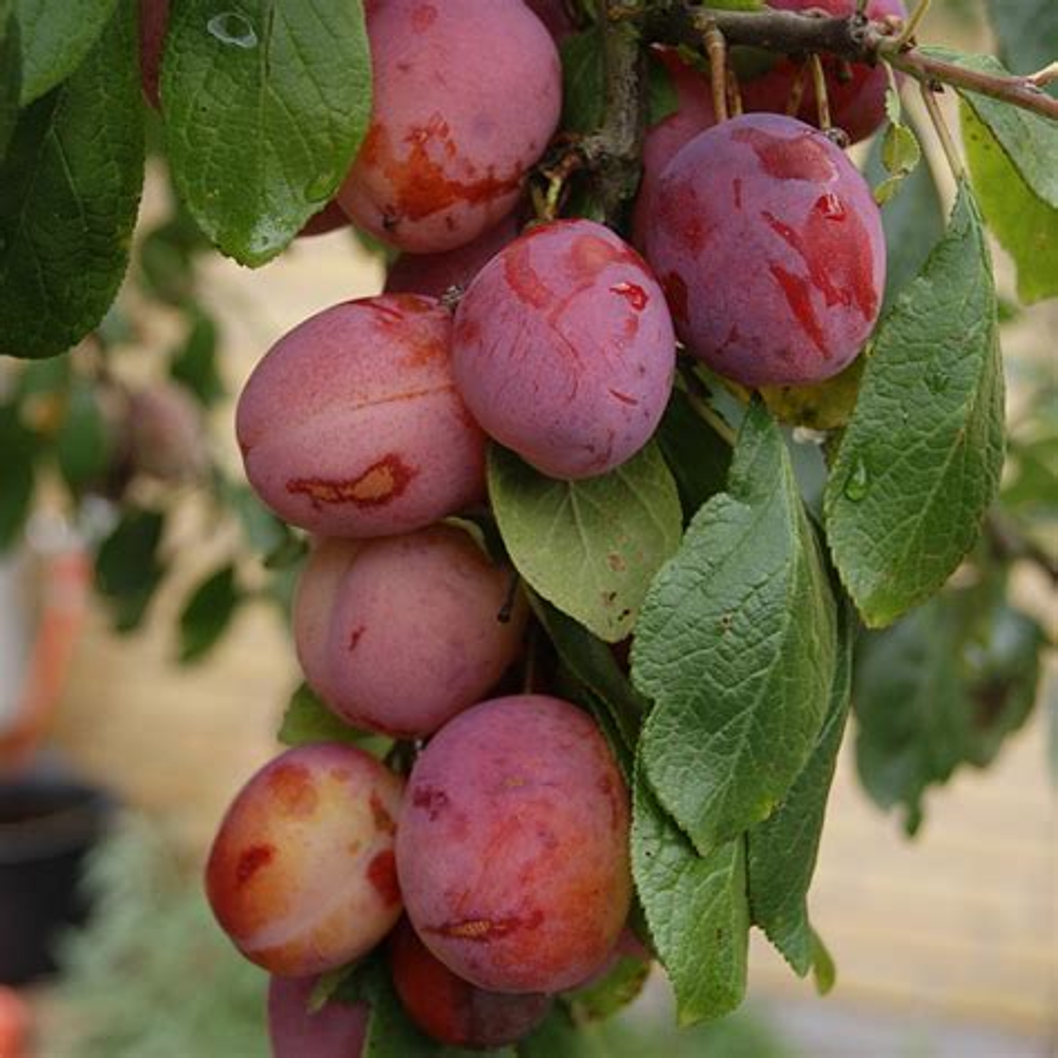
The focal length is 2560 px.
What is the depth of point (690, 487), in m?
0.459
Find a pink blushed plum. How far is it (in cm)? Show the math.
Position in the image: (516, 847)
Edge pixels: (514, 697), (521, 992)
Apparent size = √((521 − 514)² + (992 − 697)²) = 295 px
Actual size ≈ 5.0 cm
Depth = focal length × actual size / apparent size = 2560 × 5.0 / 295 = 43.4 cm
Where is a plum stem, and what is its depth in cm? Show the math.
Position in the image: (717, 70)
Edge pixels: (710, 21), (722, 119)
Apparent size = √((722 − 710)² + (119 − 21)²) = 99 px
Actual size ≈ 1.7 cm
Depth = focal length × actual size / apparent size = 2560 × 1.7 / 99 = 44.0 cm
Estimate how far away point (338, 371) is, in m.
0.433
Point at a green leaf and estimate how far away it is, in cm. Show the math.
Position in the image: (735, 648)
Edge pixels: (708, 849), (762, 407)
Apparent size = √((762 − 708)² + (849 − 407)²) = 445 px
Actual size ≈ 7.3 cm
Depth = focal length × actual size / apparent size = 2560 × 7.3 / 445 = 42.0 cm
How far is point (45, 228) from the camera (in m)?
0.434
